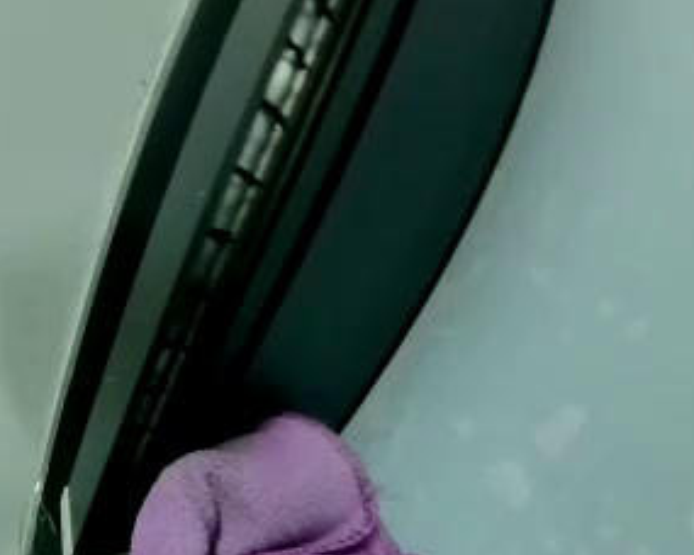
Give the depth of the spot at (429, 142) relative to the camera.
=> 0.110 m
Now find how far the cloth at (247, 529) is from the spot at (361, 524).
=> 0.037 m
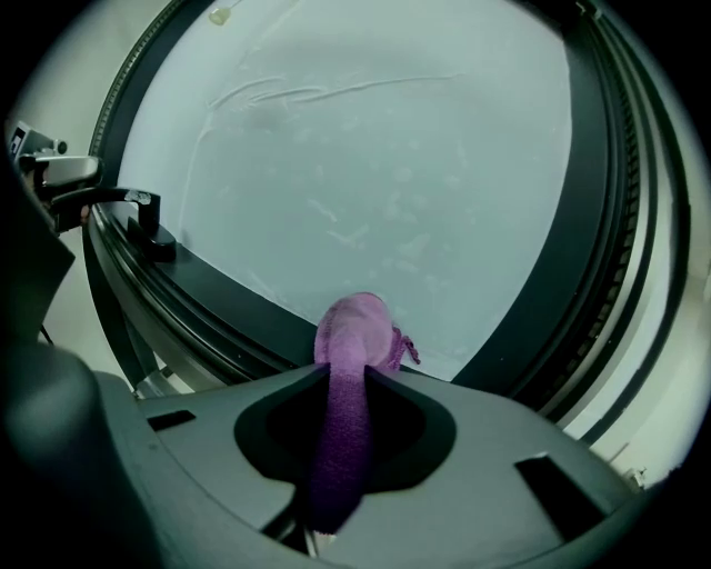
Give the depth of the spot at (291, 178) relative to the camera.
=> 0.123 m
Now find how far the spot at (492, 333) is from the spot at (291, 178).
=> 0.240 m
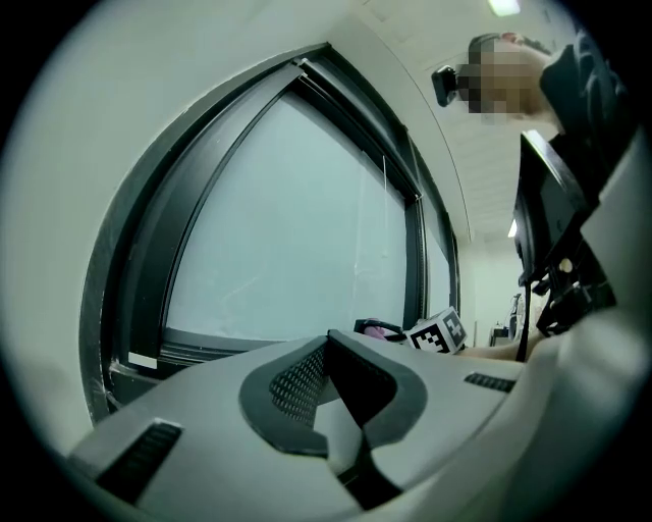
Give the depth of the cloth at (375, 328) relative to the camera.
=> 0.340 m
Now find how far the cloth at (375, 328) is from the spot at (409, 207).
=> 0.737 m
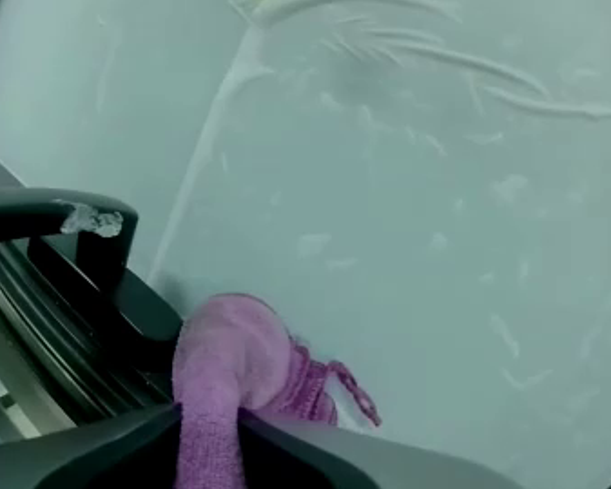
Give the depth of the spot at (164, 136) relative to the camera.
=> 0.138 m
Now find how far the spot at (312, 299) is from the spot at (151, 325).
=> 0.079 m
